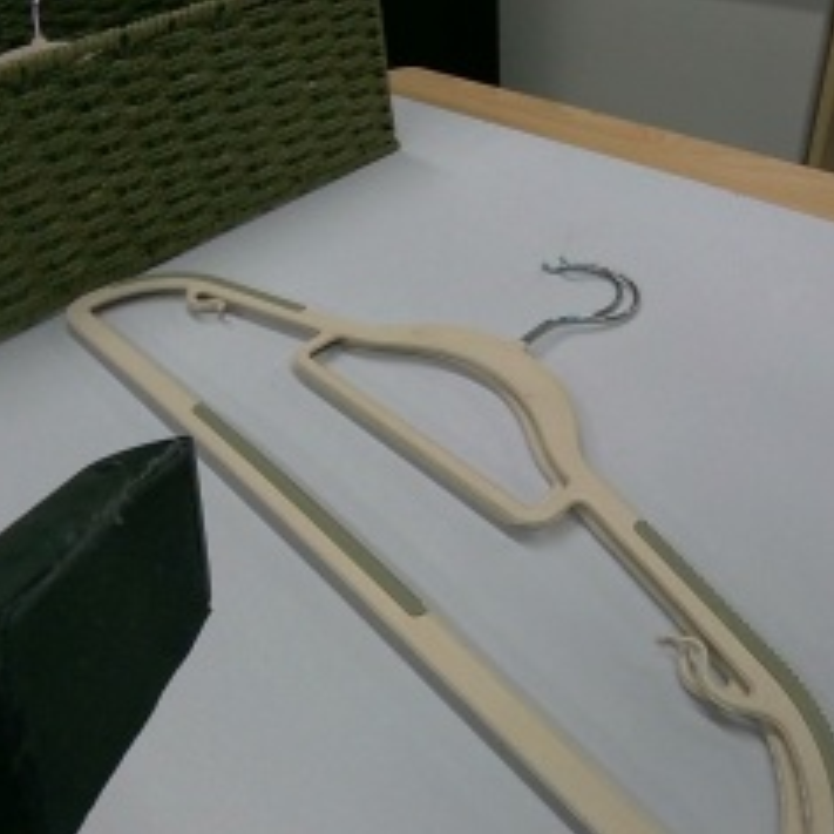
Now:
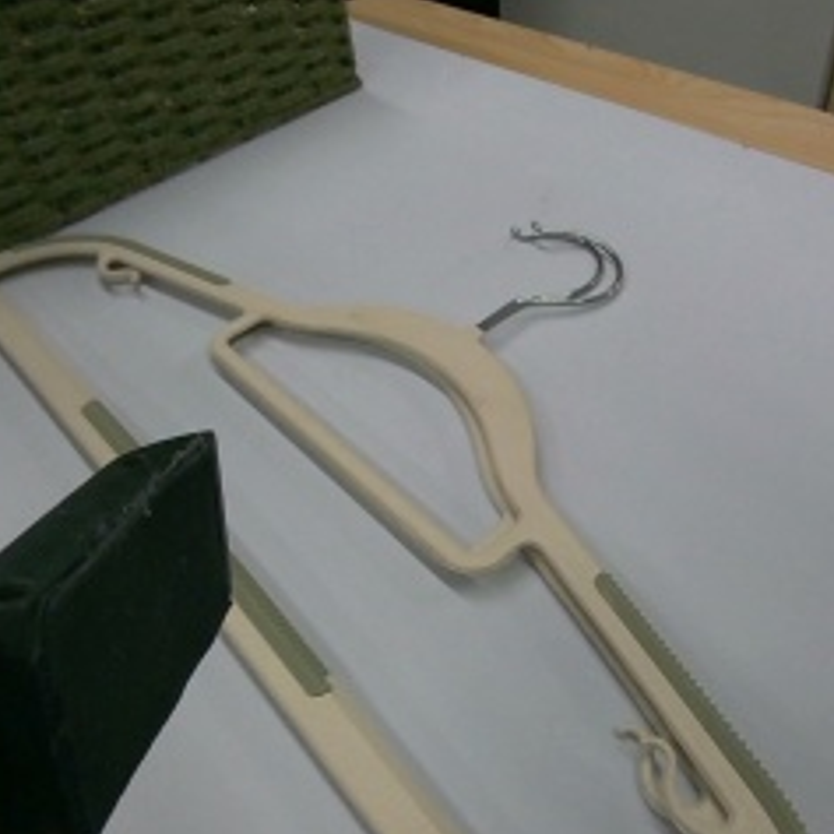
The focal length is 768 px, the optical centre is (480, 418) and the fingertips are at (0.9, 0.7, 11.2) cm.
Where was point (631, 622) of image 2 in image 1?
[667, 556]
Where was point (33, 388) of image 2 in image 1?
[142, 397]
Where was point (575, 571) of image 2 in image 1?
[617, 521]
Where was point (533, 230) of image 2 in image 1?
[560, 263]
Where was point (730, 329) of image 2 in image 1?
[733, 338]
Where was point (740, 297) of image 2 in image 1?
[741, 314]
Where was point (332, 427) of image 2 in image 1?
[403, 421]
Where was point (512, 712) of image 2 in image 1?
[571, 626]
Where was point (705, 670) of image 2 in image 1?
[727, 590]
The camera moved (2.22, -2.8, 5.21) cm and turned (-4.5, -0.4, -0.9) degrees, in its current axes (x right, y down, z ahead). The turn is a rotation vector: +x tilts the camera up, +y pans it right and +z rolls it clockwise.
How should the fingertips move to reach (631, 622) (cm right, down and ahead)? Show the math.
In image 1: (667, 556)
Lens distortion: small
Without the rotation = (667, 556) rotated by (4.5, 0.4, 0.9) degrees = (669, 498)
Parallax in y = 498 − 622 = -124 px
Pixels from centre = 498 − 418 = 80 px
Depth = (focal length × move down − pixels from centre × move ahead) ÷ parallax = (768 × (-2.8) − 80 × 5.21) ÷ (-124) = (-2150.4 − 416.8) ÷ (-124) = -2567.2 ÷ (-124) = 20.7 cm
Right of the camera = (x − centre x) × depth ÷ focal length = (631 − 480) × 20.7 ÷ 768 = 4.1 cm
Down from the camera = (y − centre y) × depth ÷ focal length = (622 − 418) × 20.7 ÷ 768 = 5.5 cm
From the fingertips = (right, down, depth) − fingertips = (4.1, 5.5, 20.7) − (0.9, 0.7, 11.2) = (3.2, 4.8, 9.5) cm
Between the fingers? no
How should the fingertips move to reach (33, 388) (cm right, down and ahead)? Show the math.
In image 1: (142, 397)
Lens distortion: small
Without the rotation = (142, 397) rotated by (4.5, 0.4, 0.9) degrees = (147, 331)
Parallax in x = 147 − 33 = 114 px
Pixels from centre = 147 − 480 = -333 px
Depth = (focal length × move right − pixels from centre × move ahead) ÷ parallax = (768 × 2.22 − (-333) × 5.21) ÷ 114 = (1704.96 − (-1734.93)) ÷ 114 = 3439.89 ÷ 114 = 30.2 cm
Right of the camera ≈ -17.8 cm
Down from the camera ≈ -1.2 cm
From the fingertips = (right, down, depth) − fingertips = (-17.8, -1.2, 30.2) − (0.9, 0.7, 11.2) = (-18.7, -1.9, 19.0) cm
Between the fingers? no
